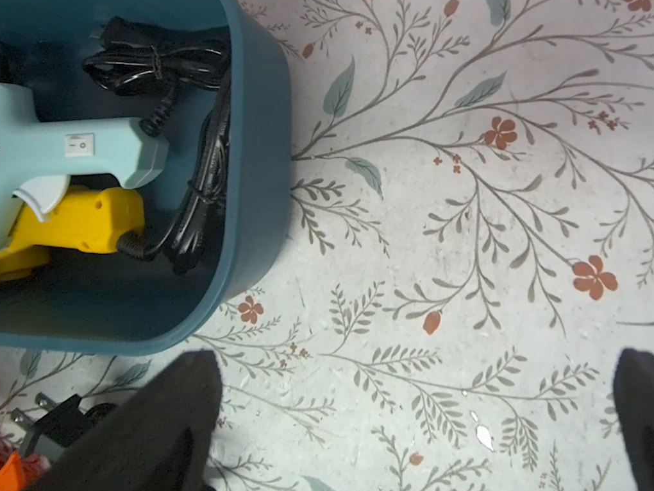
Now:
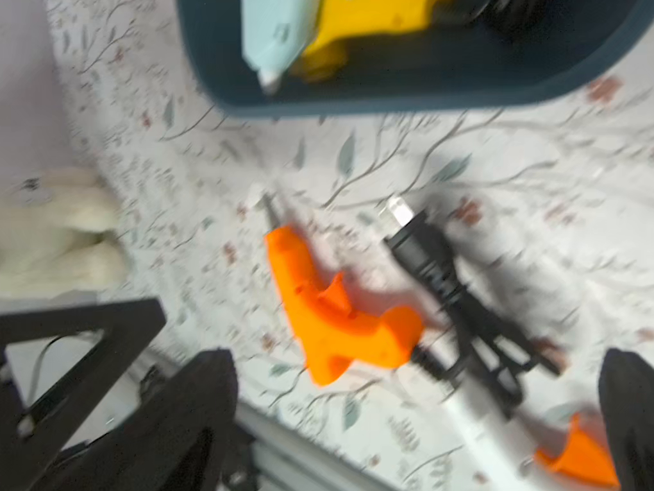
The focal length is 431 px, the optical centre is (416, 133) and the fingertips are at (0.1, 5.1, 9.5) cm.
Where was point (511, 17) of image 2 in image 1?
[180, 255]
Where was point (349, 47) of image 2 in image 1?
[49, 251]
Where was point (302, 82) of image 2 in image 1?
out of view
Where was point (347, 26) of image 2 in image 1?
[41, 239]
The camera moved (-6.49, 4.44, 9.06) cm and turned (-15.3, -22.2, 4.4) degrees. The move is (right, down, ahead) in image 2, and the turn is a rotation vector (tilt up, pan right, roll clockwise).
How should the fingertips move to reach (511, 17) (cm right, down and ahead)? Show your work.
Match in image 1: (180, 255)
Lens distortion: small
Without the rotation = (180, 255) rotated by (15.3, 22.2, -4.4) degrees = (376, 138)
Disparity in x = 376 - 511 = -135 px
Pixels from centre = 376 - 416 = -40 px
Depth = (focal length * move right - pixels from centre * move ahead) / disparity = (431 * (-6.49) - (-40) * 9.06) / (-135) = (-2797.19 - (-362.4)) / (-135) = -2434.79 / (-135) = 18.0 cm
Right of the camera: about 4.0 cm
Down from the camera: about -4.5 cm
Offset = (right, down, depth) - fingertips = (4.0, -4.5, 18.0) - (0.1, 5.1, 9.5) = (3.9, -9.6, 8.5) cm
Would closing now pinch that exact spot? no
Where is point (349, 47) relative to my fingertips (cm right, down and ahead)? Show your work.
Match in image 1: (49, 251)
Lens distortion: small, but non-square pixels can throw off triangulation
Estimated depth: about 25.2 cm
Right of the camera: about -3.9 cm
Down from the camera: about -4.7 cm
Offset = (right, down, depth) - fingertips = (-3.9, -4.7, 25.2) - (0.1, 5.1, 9.5) = (-4.0, -9.8, 15.7) cm
Would closing now pinch that exact spot? no
